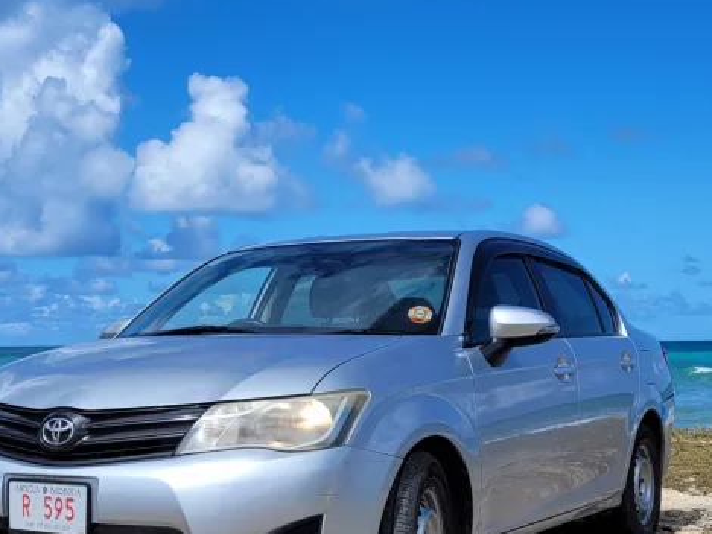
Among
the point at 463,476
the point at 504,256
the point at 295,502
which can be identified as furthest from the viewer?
the point at 504,256

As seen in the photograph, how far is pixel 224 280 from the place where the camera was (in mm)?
5980

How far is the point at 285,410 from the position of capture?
430 centimetres

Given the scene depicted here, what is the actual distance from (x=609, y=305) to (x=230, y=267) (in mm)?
2545

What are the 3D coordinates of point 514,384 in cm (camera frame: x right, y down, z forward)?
(70, 52, 554)

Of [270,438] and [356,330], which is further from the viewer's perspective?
[356,330]

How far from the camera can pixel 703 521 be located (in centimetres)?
810

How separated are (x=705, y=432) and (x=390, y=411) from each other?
32.4 ft

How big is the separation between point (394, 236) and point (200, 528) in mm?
2178

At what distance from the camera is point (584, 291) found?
7.17 m

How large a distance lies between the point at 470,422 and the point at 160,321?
1.59 metres

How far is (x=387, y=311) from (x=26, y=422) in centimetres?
162

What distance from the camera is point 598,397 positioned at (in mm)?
6489

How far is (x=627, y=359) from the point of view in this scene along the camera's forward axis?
710cm

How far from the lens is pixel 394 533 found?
14.7 ft

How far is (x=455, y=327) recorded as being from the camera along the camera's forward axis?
5257 millimetres

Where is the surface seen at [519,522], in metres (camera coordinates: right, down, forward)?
(0.74, 1.15, 5.58)

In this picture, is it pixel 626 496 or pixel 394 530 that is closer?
pixel 394 530

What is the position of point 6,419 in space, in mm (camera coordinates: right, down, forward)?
(-1316, 573, 4553)

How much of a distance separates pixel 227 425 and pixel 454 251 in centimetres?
177

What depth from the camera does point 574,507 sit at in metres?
6.24

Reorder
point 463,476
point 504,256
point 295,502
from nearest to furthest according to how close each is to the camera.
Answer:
point 295,502 < point 463,476 < point 504,256
